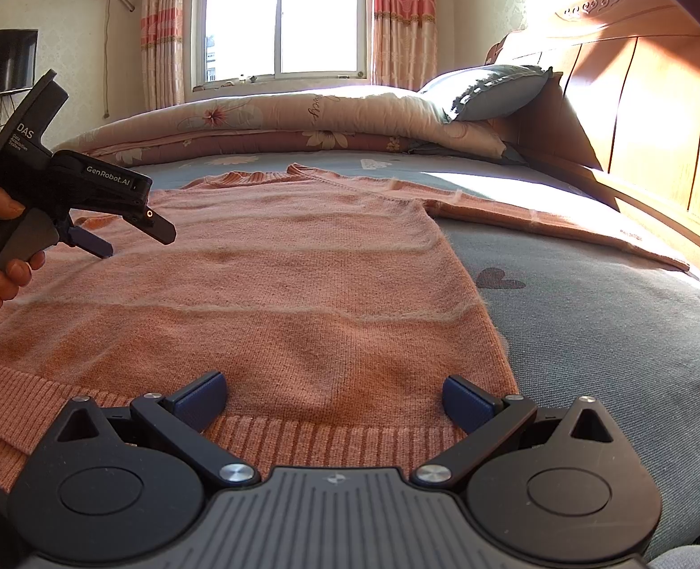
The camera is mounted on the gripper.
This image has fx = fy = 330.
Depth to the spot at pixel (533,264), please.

about 27.0 centimetres

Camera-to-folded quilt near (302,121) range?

about 92.2 centimetres

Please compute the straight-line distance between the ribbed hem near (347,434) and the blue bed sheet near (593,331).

about 17.9 centimetres

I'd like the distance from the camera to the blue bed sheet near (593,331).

about 18.3 centimetres

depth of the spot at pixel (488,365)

about 15.5 centimetres

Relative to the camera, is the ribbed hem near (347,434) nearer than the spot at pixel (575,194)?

yes

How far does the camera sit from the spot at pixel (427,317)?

about 19.7 centimetres

